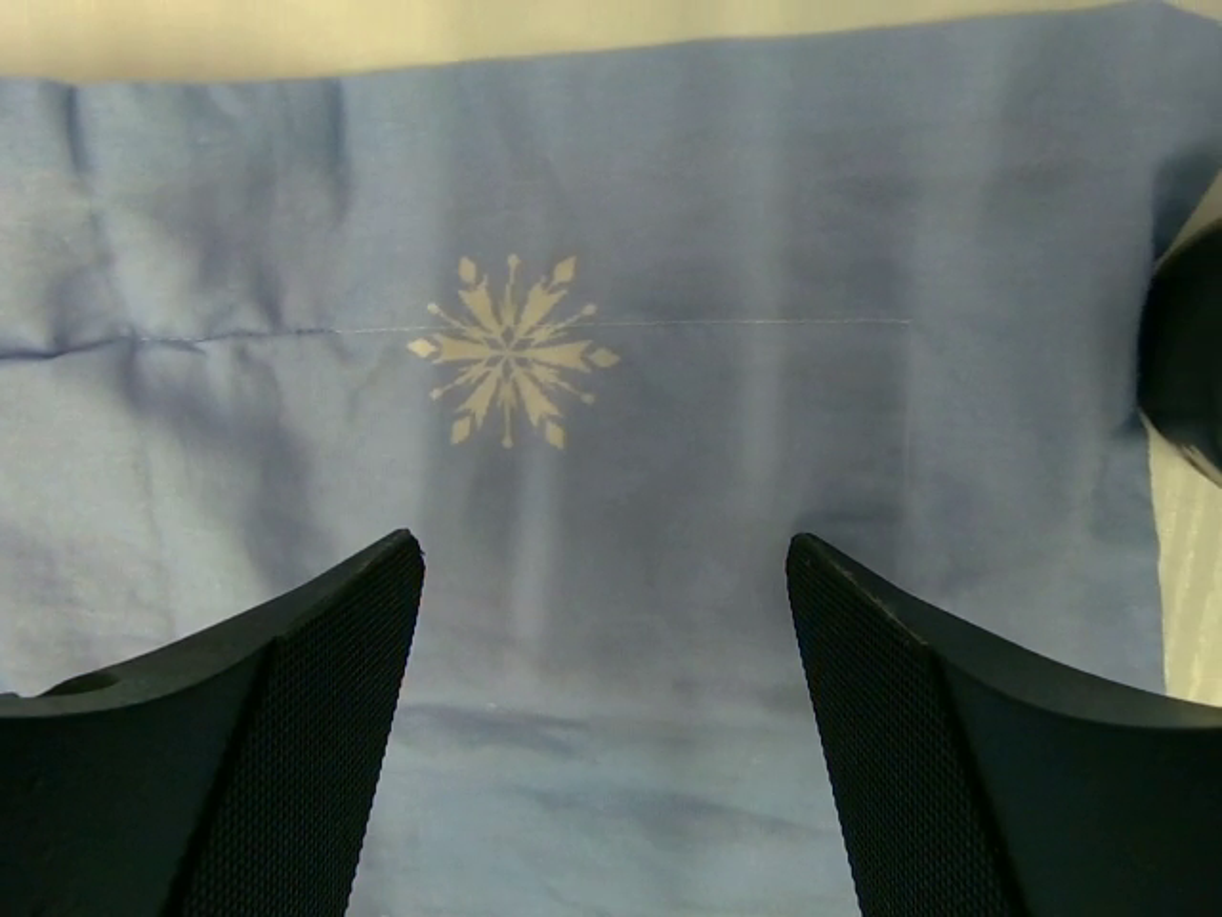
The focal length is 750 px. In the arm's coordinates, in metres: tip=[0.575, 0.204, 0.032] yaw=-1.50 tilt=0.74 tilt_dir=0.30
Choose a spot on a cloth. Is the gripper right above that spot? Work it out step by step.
Cloth: at (604, 319)
Where the gripper would land: (605, 541)
Gap right in the image ≈ 0.000 m
Gap up in the image ≈ 0.045 m
Image right, in the arm's axes = (cos(yaw), sin(yaw)) = (cos(-1.50), sin(-1.50)) = (0.071, -0.997)
Image up, in the arm's axes = (-sin(yaw), cos(yaw)) = (0.997, 0.071)
Move = gap right * image right + gap up * image up = 0.000 * (0.071, -0.997) + 0.045 * (0.997, 0.071) = (0.045, 0.003) m
New position = tip + move = (0.575, 0.204) + (0.045, 0.003) = (0.620, 0.207) m
Length of the move = sqrt(0.045^2 + 0.003^2) = 0.045 m
Lined up (within 0.02 m)? 0.045 >= 0.02, so no
